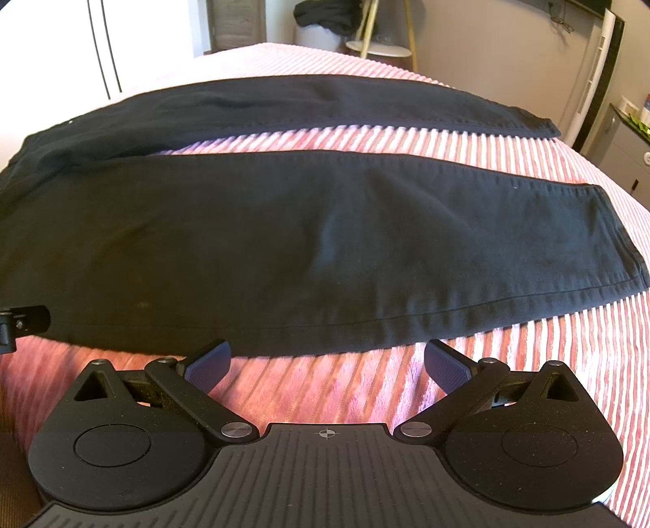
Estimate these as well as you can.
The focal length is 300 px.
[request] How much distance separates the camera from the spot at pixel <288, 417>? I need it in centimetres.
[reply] About 15.5 cm
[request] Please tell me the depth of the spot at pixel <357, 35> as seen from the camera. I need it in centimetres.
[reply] About 145.8 cm
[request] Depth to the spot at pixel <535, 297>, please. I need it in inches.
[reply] About 7.7 in
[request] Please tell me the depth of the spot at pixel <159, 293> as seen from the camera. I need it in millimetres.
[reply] About 208 mm
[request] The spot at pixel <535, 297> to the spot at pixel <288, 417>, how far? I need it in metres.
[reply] About 0.198 m
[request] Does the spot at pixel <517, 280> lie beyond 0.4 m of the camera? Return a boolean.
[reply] False
